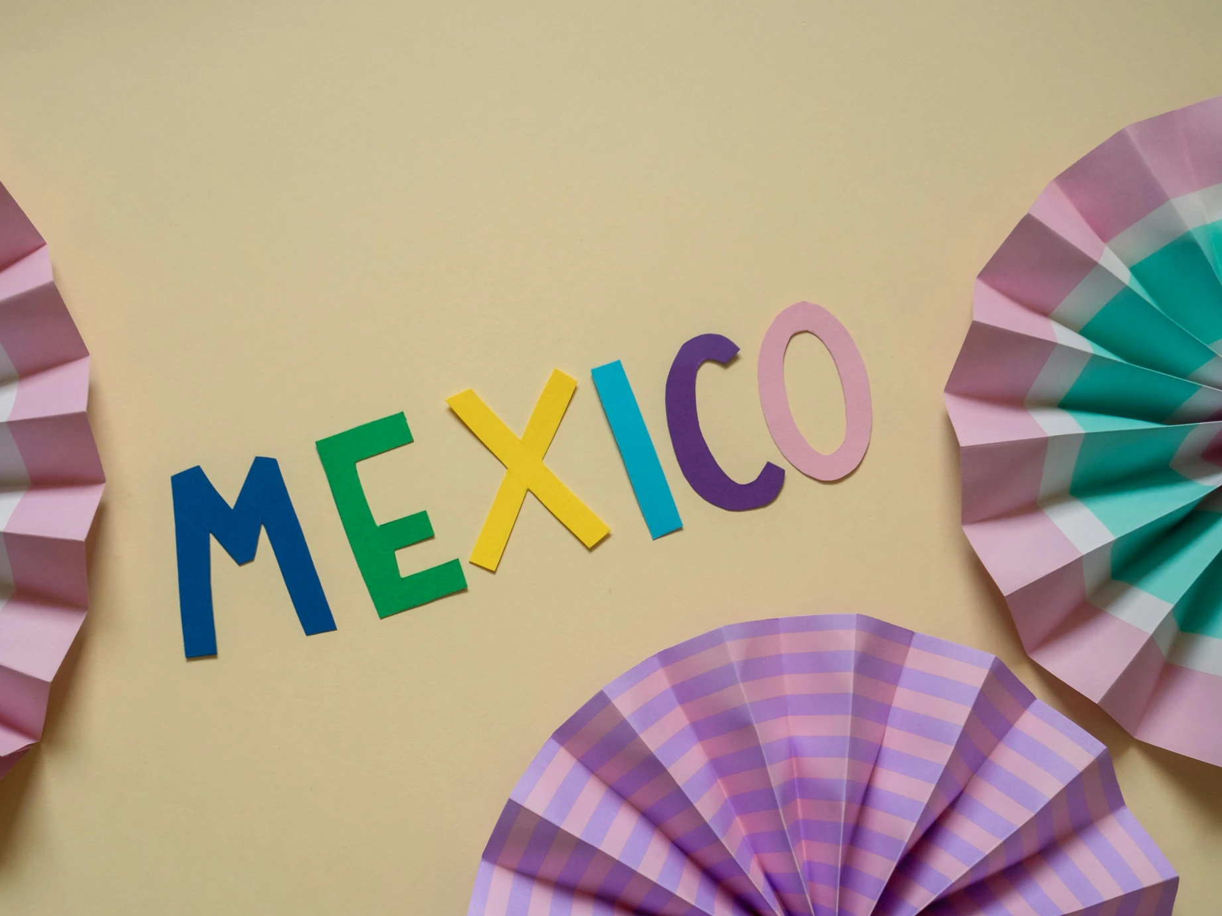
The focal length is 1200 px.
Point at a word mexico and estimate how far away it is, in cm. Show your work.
Position in the image: (513, 485)
Edges: (177, 568), (866, 380)
Size in the image = √((866 - 177)² + (568 - 380)²) = 714 px
Actual size ≈ 26.8 cm
Depth = focal length × actual size / size in the image = 1200 × 26.8 / 714 = 45.0 cm
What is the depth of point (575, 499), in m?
0.448
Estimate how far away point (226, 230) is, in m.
0.455
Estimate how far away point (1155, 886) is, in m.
0.417
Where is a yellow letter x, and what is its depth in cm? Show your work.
Position in the image: (525, 469)
Edges: (497, 568), (554, 369)
Size in the image = √((554 - 497)² + (568 - 369)²) = 207 px
Actual size ≈ 7.8 cm
Depth = focal length × actual size / size in the image = 1200 × 7.8 / 207 = 45.2 cm
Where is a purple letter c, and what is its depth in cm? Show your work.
Position in the image: (697, 443)
Edges: (681, 347), (735, 509)
Size in the image = √((735 - 681)² + (509 - 347)²) = 171 px
Actual size ≈ 6.4 cm
Depth = focal length × actual size / size in the image = 1200 × 6.4 / 171 = 44.9 cm
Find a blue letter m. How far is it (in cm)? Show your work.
Position in the image: (240, 547)
Edges: (198, 467), (309, 634)
Size in the image = √((309 - 198)² + (634 - 467)²) = 201 px
Actual size ≈ 7.5 cm
Depth = focal length × actual size / size in the image = 1200 × 7.5 / 201 = 44.8 cm
